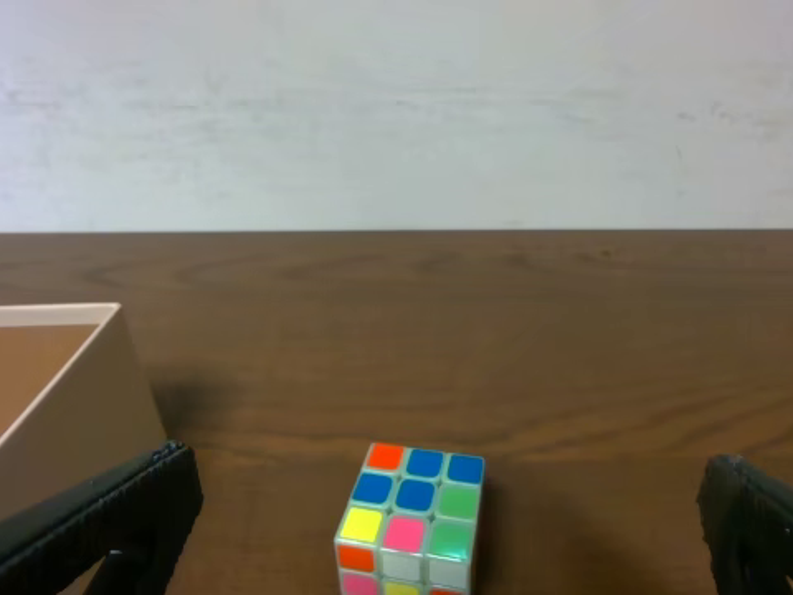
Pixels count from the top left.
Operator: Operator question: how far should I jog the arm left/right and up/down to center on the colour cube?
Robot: left: 1.5 centimeters and down: 10.5 centimeters
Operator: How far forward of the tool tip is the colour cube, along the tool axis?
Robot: 9.2 centimeters
